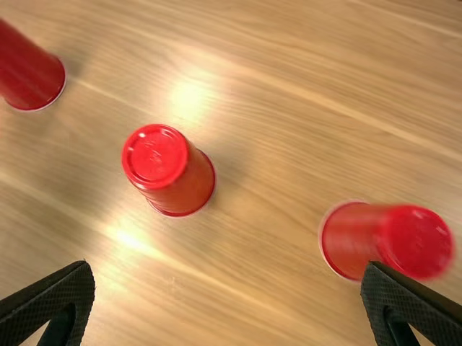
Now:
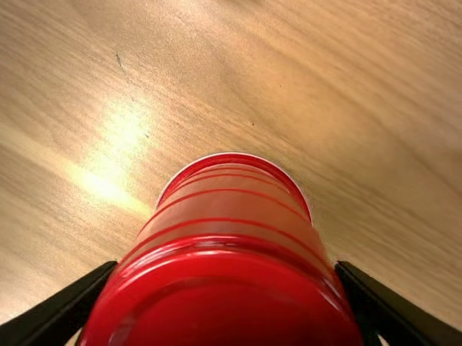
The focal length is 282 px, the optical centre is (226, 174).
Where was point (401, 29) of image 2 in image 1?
[273, 164]
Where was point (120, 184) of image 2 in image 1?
[150, 243]
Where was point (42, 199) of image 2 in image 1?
[108, 255]
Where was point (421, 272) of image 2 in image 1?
[305, 277]
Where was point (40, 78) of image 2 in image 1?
[113, 195]
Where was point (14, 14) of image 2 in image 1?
[104, 168]
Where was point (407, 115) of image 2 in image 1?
[283, 199]
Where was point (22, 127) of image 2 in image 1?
[102, 218]
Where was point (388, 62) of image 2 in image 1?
[270, 177]
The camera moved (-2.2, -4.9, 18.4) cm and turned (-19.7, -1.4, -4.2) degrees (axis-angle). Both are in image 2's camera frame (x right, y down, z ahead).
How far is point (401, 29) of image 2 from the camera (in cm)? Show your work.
Same point in image 1: (273, 164)
Lens distortion: small
Corrected for the turn = (273, 164) rotated by (19.7, 1.4, 4.2) degrees = (288, 66)
Parallax in x = 288 − 401 = -113 px
Pixels from centre = 288 − 226 = 62 px
Depth = (focal length × move right − pixels from centre × move ahead) ÷ parallax = (282 × (-2.2) − 62 × 18.4) ÷ (-113) = (-620.4 − 1140.8) ÷ (-113) = -1761.2 ÷ (-113) = 15.6 cm
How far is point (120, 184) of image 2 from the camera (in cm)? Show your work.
Same point in image 1: (150, 243)
Lens distortion: small
Corrected for the turn = (150, 243) rotated by (19.7, 1.4, 4.2) degrees = (158, 139)
Parallax in y = 139 − 184 = -45 px
Pixels from centre = 139 − 174 = -35 px
Depth = (focal length × move down − pixels from centre × move ahead) ÷ parallax = (282 × (-4.9) − (-35) × 18.4) ÷ (-45) = (-1381.8 − (-644)) ÷ (-45) = -737.8 ÷ (-45) = 16.4 cm
